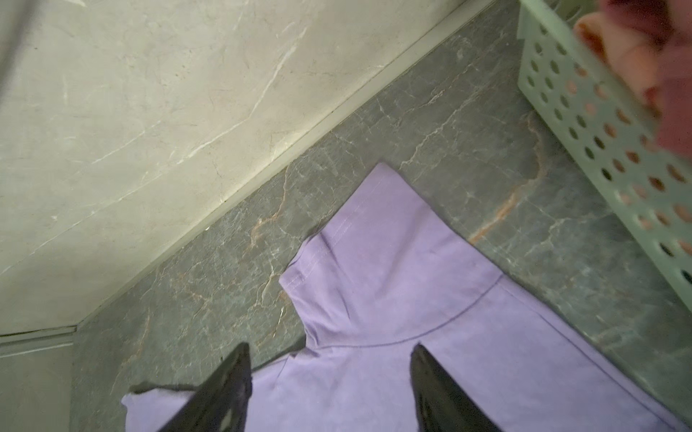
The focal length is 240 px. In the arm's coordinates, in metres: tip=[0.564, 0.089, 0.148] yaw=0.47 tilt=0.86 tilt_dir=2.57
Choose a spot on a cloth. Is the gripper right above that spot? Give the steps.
Cloth: pixel (387, 284)
Where the gripper would land: (407, 314)
Gap right in the picture ≈ -0.016 m
Gap up in the picture ≈ 0.022 m
Picture right, in the arm's axes = (cos(yaw), sin(yaw)) = (cos(0.47), sin(0.47)) = (0.892, 0.453)
Picture up, in the arm's axes = (-sin(yaw), cos(yaw)) = (-0.453, 0.892)
Move = gap right · picture right + gap up · picture up = -0.016 · (0.892, 0.453) + 0.022 · (-0.453, 0.892) = (-0.024, 0.012) m
New position = tip + move = (0.564, 0.089) + (-0.024, 0.012) = (0.540, 0.101) m
Length of the move = √((-0.024)² + 0.012²) = 0.027 m
Lined up (within 0.02 m)? 0.027 ≥ 0.02, so no
